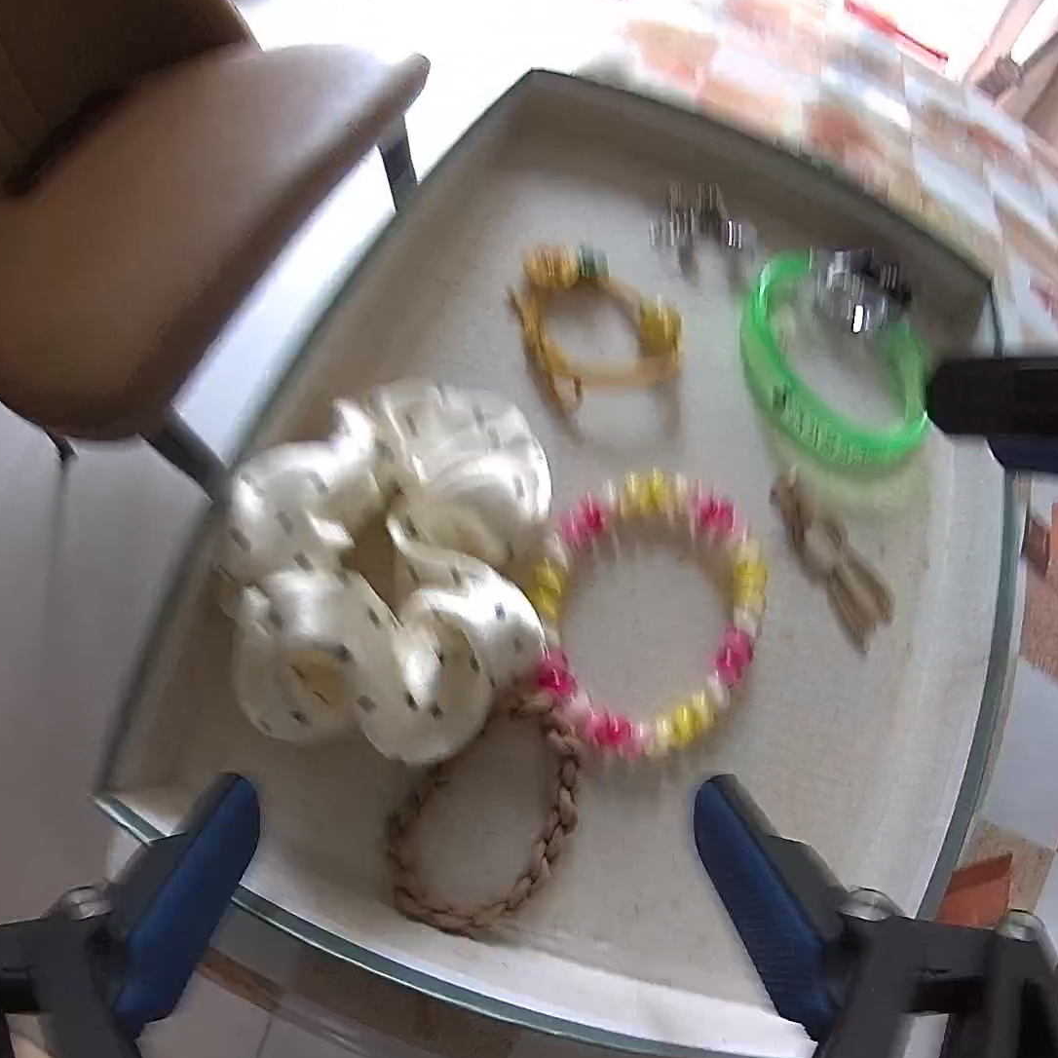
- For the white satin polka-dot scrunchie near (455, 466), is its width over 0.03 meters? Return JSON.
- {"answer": true}
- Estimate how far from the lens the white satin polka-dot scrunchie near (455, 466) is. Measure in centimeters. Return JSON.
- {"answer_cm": 14.5}
